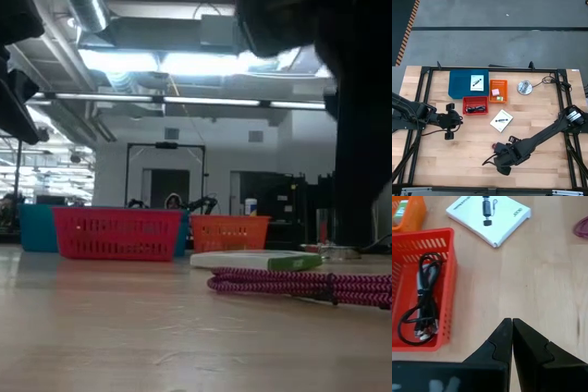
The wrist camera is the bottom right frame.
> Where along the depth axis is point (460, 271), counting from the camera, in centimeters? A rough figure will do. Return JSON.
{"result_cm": 25}
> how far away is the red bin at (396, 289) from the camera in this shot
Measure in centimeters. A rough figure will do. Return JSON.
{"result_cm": 25}
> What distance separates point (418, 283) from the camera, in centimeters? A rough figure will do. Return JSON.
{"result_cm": 23}
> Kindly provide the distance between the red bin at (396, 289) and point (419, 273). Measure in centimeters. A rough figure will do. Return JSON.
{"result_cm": 5}
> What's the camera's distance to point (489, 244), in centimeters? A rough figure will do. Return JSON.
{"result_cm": 27}
